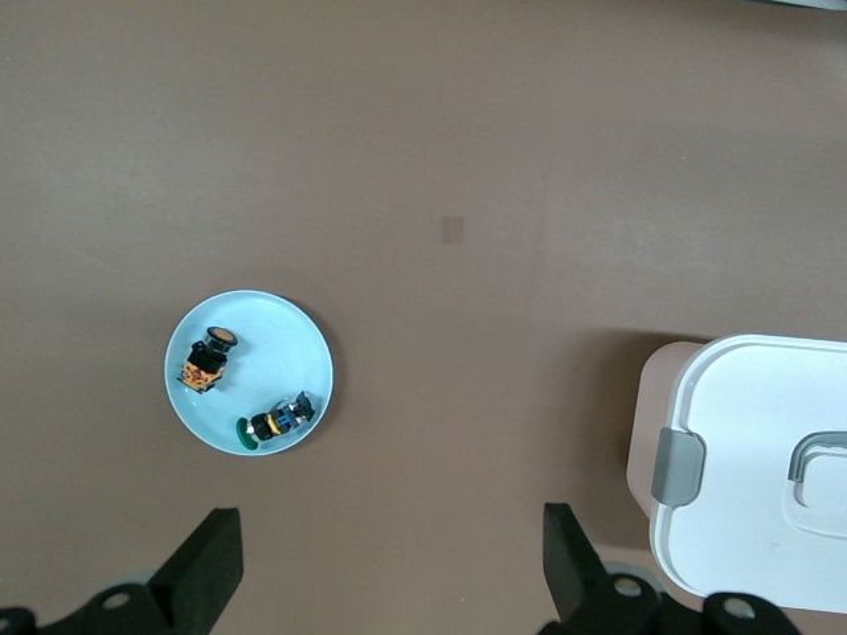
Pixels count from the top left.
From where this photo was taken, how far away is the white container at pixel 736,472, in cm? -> 43.4 cm
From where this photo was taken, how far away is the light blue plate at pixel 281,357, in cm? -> 57.5 cm
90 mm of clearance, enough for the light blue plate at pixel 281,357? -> no
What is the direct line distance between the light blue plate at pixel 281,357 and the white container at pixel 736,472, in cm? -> 45.9 cm
